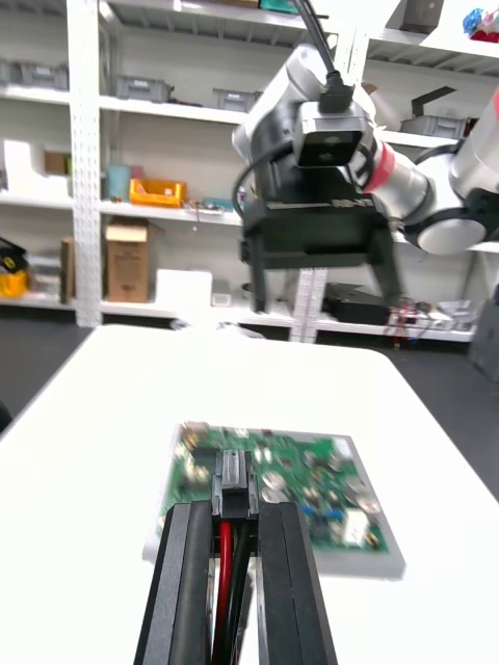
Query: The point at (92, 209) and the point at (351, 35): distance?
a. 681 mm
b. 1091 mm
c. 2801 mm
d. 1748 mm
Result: d
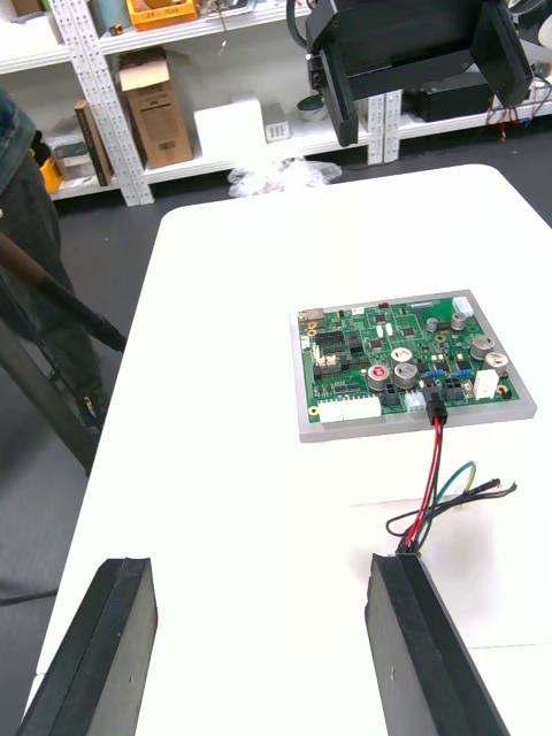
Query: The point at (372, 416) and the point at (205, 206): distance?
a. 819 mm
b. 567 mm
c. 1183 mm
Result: a
